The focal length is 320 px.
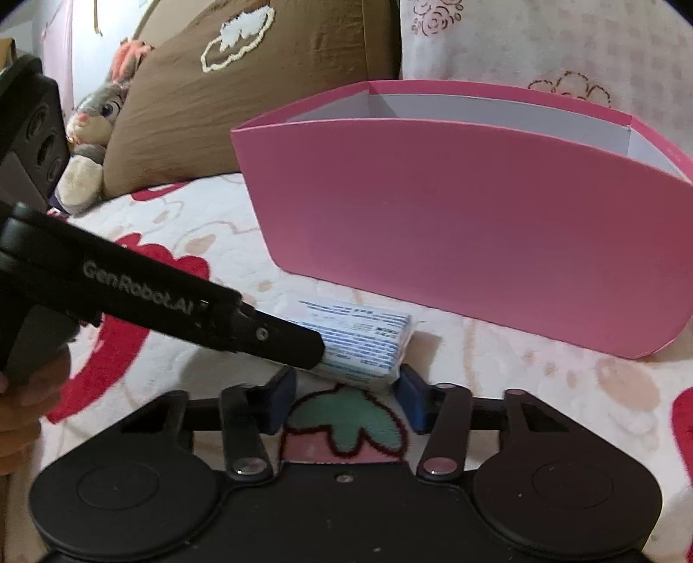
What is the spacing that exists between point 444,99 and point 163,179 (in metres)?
0.476

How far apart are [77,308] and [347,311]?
118 mm

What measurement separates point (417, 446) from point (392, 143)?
0.135m

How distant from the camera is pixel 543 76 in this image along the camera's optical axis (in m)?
0.208

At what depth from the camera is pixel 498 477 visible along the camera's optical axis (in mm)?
49

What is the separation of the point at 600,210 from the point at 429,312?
115 millimetres

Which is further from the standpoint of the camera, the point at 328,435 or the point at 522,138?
the point at 328,435

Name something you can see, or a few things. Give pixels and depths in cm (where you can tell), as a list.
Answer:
- grey bunny plush [95,126]: 50.4 cm
- floral pillow [542,43]
- brown pillow [260,108]
- pink box [477,225]: 13.7 cm

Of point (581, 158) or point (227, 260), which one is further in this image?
point (227, 260)

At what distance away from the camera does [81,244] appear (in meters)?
0.067

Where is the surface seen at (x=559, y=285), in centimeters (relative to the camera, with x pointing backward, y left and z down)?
(-13.1, -10.5, -0.8)

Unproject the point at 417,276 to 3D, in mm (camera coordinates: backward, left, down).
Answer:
(-179, -41, -14)

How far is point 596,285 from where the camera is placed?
0.389ft

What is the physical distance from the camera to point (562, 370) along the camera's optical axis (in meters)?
0.142

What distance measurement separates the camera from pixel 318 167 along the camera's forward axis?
15.8 cm

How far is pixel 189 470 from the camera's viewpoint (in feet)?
0.168

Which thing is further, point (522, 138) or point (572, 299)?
point (572, 299)

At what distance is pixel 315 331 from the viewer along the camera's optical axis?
0.468ft
